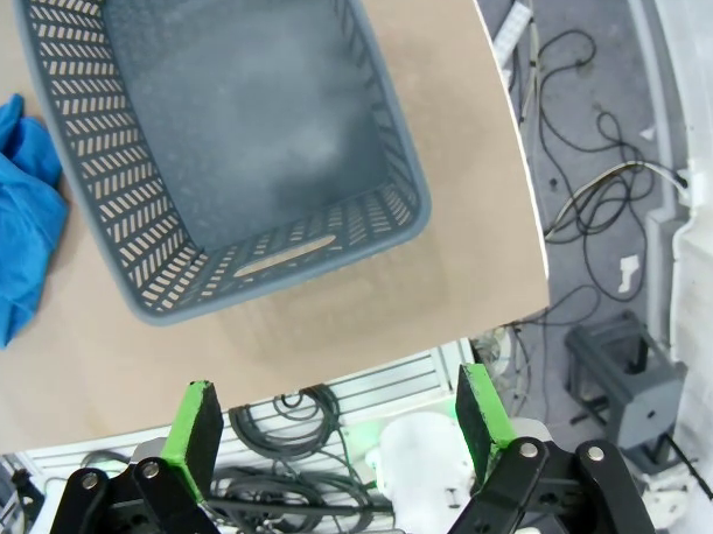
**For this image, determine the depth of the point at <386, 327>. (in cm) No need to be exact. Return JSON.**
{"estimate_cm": 42}

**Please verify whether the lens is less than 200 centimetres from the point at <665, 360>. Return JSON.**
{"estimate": true}

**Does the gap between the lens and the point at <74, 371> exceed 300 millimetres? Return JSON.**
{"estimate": true}

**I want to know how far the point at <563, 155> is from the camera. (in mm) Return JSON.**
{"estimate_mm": 1213}

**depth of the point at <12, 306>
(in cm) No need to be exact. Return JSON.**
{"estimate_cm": 38}

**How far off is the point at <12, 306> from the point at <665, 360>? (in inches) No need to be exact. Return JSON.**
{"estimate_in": 68}

